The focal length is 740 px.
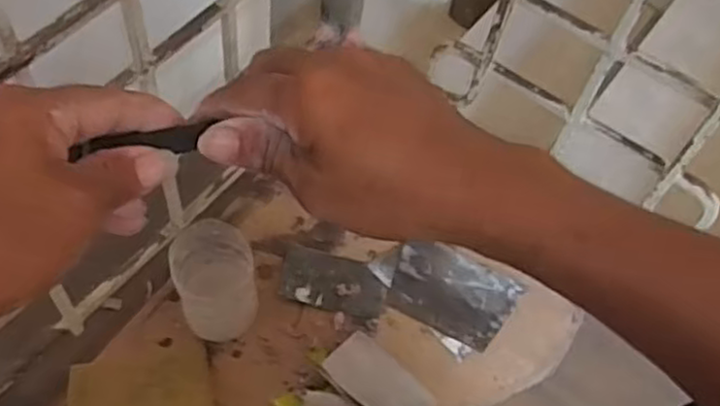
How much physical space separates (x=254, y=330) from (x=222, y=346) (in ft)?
0.131

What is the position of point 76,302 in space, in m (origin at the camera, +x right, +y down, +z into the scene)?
(-0.290, 0.102, 0.736)

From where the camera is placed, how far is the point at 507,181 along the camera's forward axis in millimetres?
287

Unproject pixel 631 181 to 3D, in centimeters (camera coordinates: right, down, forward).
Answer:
(25.8, -2.1, 72.5)

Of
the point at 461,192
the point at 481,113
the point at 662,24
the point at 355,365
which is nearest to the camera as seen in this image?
the point at 461,192

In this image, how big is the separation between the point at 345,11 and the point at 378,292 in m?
0.311

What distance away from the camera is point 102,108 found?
30.1 cm

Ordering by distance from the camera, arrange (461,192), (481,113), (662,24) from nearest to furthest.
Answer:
(461,192), (481,113), (662,24)

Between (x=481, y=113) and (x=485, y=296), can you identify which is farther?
(x=481, y=113)

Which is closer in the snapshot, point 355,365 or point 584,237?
point 584,237

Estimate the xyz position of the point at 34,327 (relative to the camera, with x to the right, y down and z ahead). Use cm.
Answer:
(-32.2, 12.3, 71.0)

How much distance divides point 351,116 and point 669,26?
131.0cm

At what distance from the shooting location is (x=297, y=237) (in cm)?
86.8

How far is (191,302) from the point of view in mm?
756

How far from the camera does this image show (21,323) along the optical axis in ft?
2.312

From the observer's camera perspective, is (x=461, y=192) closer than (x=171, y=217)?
Yes

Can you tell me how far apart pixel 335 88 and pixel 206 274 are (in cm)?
49.5

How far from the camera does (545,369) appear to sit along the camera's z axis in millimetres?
816

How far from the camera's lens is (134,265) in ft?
2.561

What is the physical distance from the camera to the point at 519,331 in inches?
32.74

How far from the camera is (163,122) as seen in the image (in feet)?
1.097

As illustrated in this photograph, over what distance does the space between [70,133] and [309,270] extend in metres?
0.560

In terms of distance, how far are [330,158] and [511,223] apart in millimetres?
75
